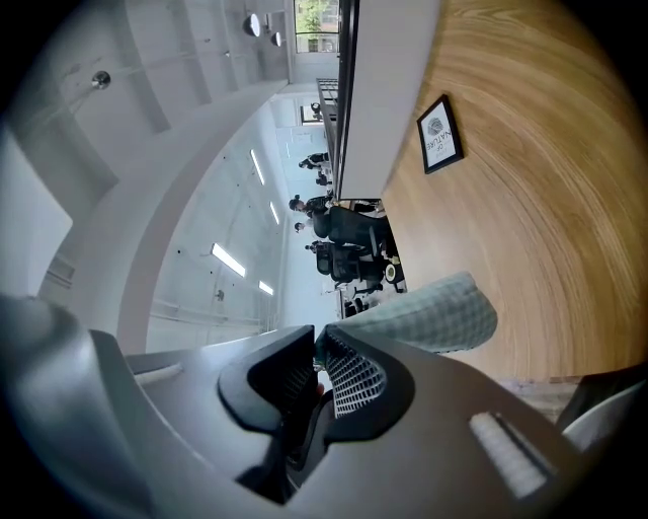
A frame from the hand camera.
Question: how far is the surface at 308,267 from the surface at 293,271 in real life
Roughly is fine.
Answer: 0.58 m

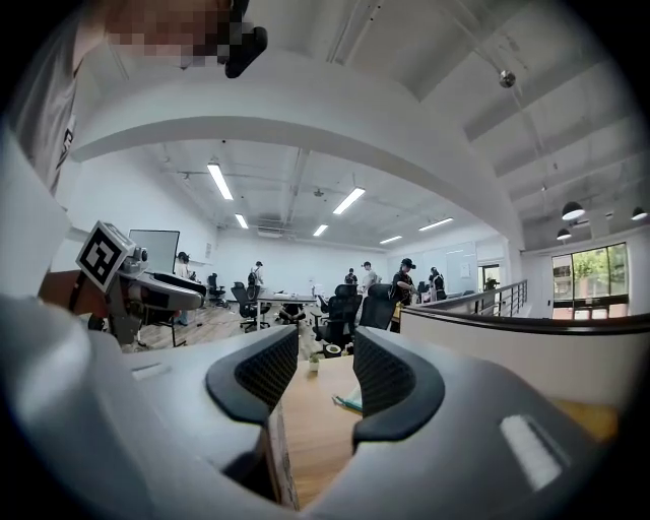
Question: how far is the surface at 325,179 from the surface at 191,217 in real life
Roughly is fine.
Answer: 4.16 m

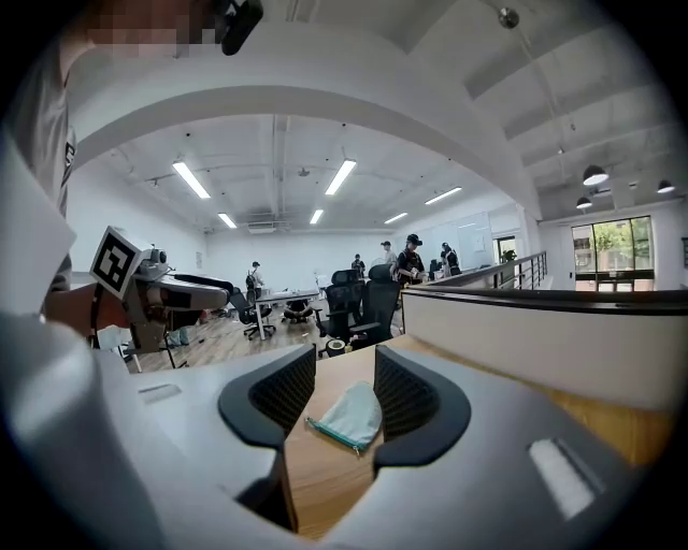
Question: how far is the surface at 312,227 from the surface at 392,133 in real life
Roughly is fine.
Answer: 5.05 m

